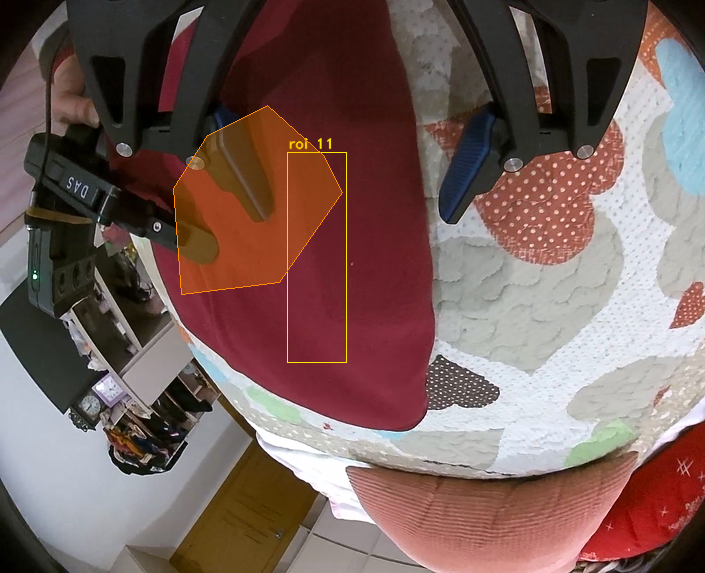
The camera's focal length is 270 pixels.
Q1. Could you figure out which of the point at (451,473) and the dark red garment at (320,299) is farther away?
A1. The point at (451,473).

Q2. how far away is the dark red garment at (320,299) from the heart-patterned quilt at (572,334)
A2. 15.4cm.

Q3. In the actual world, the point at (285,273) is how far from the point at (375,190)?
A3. 5.5cm.

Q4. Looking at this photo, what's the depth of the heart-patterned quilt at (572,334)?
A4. 13.0cm.

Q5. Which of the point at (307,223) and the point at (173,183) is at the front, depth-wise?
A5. The point at (307,223).

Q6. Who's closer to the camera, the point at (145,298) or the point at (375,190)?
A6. The point at (375,190).

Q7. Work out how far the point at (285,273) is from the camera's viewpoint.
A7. 12.3cm.

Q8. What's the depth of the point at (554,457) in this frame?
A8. 18.5cm.

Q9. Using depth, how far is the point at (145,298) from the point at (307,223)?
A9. 159.9cm.

